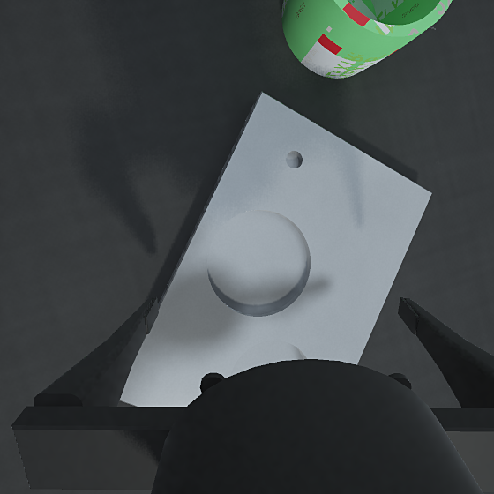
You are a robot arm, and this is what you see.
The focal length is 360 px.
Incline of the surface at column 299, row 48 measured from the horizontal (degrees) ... 83
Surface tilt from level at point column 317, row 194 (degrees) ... 0
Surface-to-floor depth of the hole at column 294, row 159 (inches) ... 0.2
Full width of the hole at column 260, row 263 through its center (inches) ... 1.8
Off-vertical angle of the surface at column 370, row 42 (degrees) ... 2
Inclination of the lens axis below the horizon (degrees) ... 77
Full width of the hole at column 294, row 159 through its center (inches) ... 0.3
